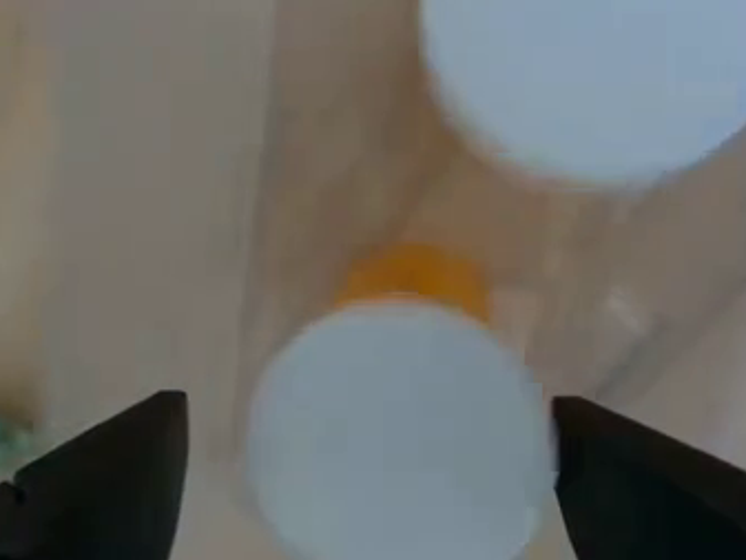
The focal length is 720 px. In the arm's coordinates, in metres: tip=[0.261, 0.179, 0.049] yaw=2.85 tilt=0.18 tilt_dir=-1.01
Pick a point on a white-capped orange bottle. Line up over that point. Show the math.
White-capped orange bottle: pixel (397, 443)
Spot straight below the gripper: (383, 434)
Offset right in the image ≈ 0.003 m
Offset up in the image ≈ 0.014 m
Image right, in the arm's axes = (cos(yaw), sin(yaw)) = (cos(2.85), sin(2.85)) = (-0.958, 0.287)
Image up, in the arm's axes = (-sin(yaw), cos(yaw)) = (-0.287, -0.958)
Move = offset right * image right + offset up * image up = 0.003 * (-0.958, 0.287) + 0.014 * (-0.287, -0.958) = (-0.007, -0.013) m
New position = tip + move = (0.261, 0.179) + (-0.007, -0.013) = (0.254, 0.166) m
Length of the move = sqrt((-0.007)^2 + (-0.013)^2) = 0.015 m
Lined up before moving (within 0.02 m)? 0.015 < 0.02, so yes
